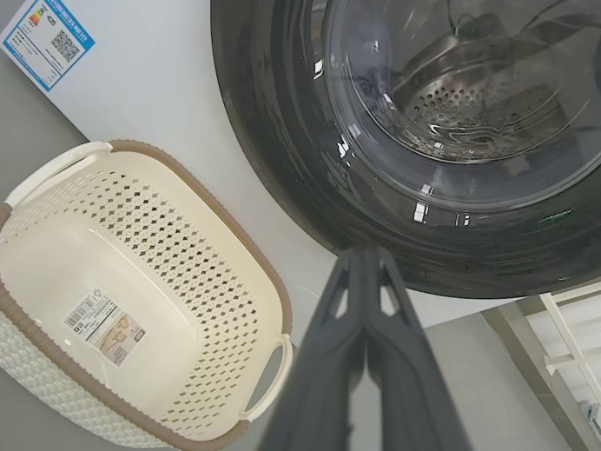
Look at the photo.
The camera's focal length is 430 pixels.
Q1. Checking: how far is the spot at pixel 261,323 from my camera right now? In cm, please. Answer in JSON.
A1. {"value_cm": 51.5}

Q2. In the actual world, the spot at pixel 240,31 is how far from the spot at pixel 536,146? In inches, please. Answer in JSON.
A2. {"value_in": 11.5}

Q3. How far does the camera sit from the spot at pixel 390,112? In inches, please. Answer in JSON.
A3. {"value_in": 16.0}

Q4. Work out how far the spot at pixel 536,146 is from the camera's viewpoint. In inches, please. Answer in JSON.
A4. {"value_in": 14.8}

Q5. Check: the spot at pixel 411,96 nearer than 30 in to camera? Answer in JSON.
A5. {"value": true}

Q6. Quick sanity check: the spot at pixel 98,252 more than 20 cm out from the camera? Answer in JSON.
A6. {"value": true}

